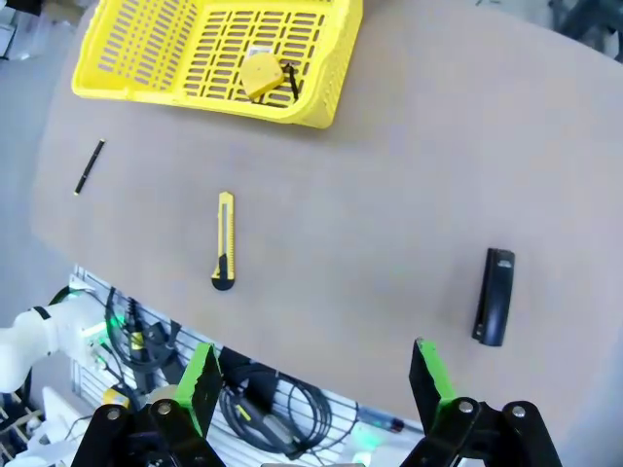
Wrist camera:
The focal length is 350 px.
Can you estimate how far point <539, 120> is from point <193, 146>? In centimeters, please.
50.5 centimetres.
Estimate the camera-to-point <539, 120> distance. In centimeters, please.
37.7 centimetres.
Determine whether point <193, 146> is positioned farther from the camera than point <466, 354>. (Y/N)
Y.
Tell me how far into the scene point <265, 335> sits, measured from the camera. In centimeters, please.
50.6 centimetres.
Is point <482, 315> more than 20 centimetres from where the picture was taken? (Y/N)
Y.
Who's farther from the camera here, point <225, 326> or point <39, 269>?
Point <39, 269>.
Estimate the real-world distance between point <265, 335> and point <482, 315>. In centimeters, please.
30.4 centimetres.
